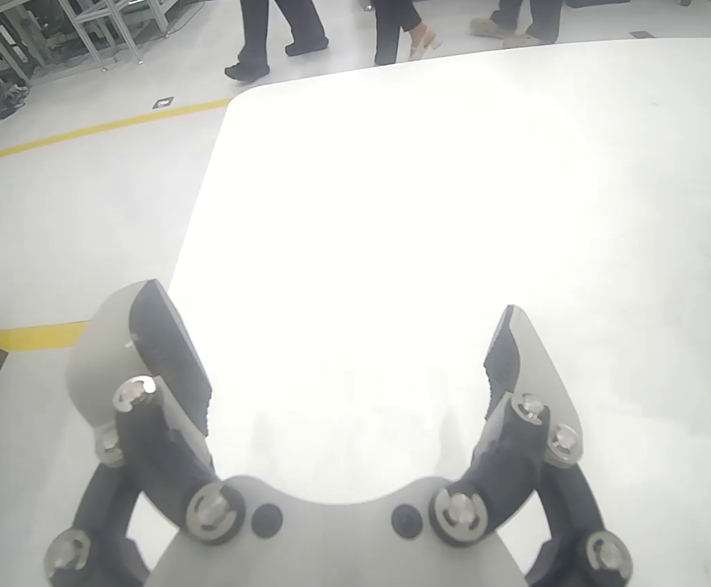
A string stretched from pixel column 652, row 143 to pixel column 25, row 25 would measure 4.470 m.
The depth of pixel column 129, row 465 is 0.065 m.
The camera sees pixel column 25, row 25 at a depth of 2.471 m.
